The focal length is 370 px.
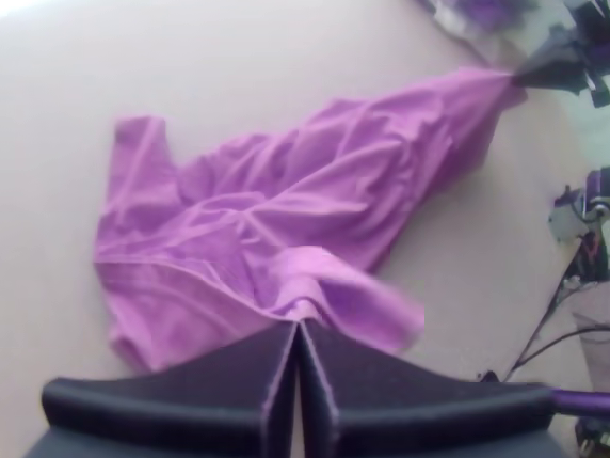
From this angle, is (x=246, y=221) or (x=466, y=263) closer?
(x=246, y=221)

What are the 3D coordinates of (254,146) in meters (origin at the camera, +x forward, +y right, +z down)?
(0.346, -0.048, -0.079)

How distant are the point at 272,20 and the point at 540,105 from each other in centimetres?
55.5

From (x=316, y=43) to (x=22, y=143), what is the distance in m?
0.358

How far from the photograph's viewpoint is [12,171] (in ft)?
0.873

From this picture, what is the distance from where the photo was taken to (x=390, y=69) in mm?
458

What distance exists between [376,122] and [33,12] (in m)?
0.434

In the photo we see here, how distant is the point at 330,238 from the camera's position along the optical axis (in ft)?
1.082

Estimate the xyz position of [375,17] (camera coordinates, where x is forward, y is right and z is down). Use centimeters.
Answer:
(47.9, 10.7, -31.5)

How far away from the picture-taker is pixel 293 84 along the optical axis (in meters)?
0.396

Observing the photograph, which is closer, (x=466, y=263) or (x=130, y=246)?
(x=130, y=246)

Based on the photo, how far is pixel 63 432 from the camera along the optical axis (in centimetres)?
3.8

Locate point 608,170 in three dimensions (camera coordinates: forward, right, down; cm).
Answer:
(44.9, 50.2, -9.8)

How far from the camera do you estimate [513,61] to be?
0.604 meters

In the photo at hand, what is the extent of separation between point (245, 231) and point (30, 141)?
9.29 inches

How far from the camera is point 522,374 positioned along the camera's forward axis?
43.6 cm

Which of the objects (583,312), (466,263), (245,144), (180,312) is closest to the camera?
(180,312)

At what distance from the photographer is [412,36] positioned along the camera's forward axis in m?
0.496

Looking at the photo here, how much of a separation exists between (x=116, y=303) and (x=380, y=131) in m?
0.288

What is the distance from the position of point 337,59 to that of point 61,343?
1.429 feet

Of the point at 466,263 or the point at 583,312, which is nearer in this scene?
the point at 466,263

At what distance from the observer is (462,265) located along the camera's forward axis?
1.401 feet

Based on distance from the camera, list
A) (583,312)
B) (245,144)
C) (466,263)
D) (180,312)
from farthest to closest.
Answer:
(583,312) > (466,263) > (245,144) > (180,312)
